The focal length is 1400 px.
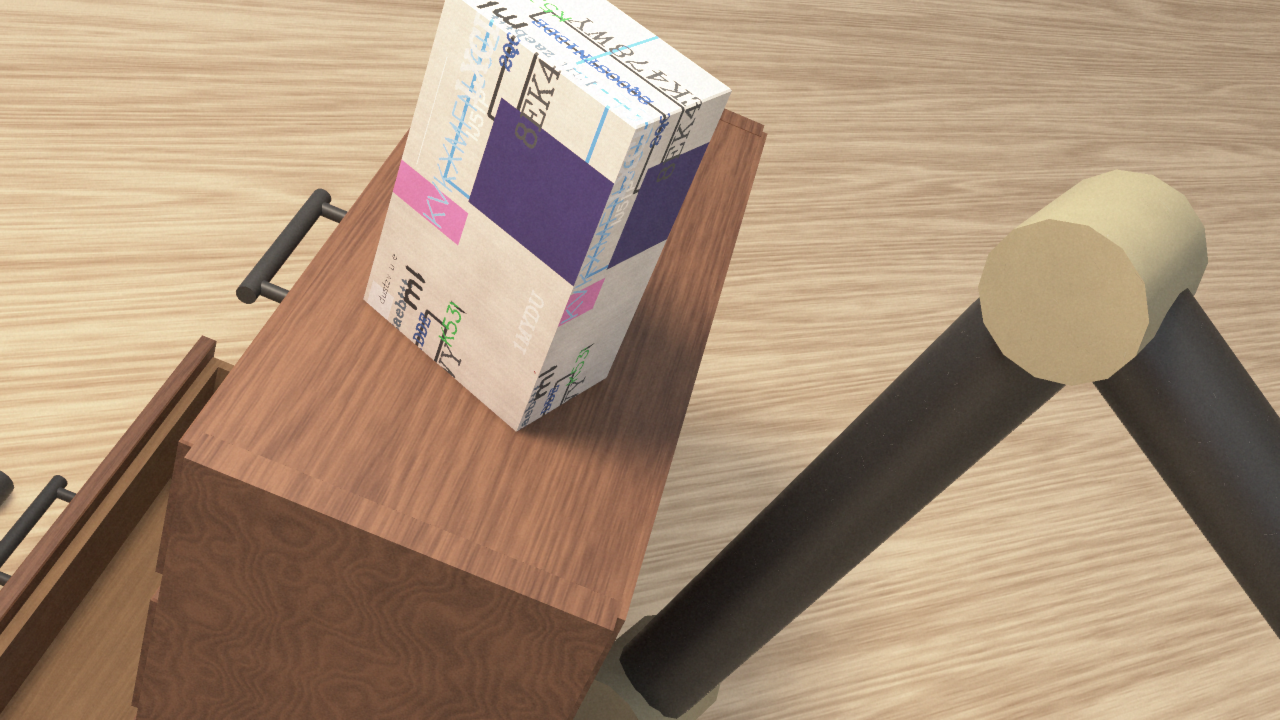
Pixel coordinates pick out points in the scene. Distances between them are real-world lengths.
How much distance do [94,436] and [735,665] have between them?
571 mm

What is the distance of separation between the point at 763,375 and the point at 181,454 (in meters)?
0.92

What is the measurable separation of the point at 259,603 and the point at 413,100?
109.3 cm

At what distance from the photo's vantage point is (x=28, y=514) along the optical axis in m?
0.95

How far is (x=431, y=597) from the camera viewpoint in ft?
1.84

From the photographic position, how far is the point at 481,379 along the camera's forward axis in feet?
2.02

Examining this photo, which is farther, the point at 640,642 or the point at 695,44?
the point at 695,44

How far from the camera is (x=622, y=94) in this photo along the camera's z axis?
52.8 centimetres

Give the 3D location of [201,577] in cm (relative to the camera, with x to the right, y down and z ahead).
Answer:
(-18.2, 9.0, 58.3)

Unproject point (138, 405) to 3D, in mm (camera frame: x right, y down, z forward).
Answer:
(-406, 37, 1134)

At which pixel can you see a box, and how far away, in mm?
[538, 194], 555 mm

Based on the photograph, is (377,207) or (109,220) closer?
(377,207)

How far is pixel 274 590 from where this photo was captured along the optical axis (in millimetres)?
578

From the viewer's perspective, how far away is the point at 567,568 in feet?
1.86

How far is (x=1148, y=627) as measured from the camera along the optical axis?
1.35 meters

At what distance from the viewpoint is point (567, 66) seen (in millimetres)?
529

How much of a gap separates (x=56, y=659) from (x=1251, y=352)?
4.906 ft

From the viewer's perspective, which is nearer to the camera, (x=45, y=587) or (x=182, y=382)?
(x=45, y=587)
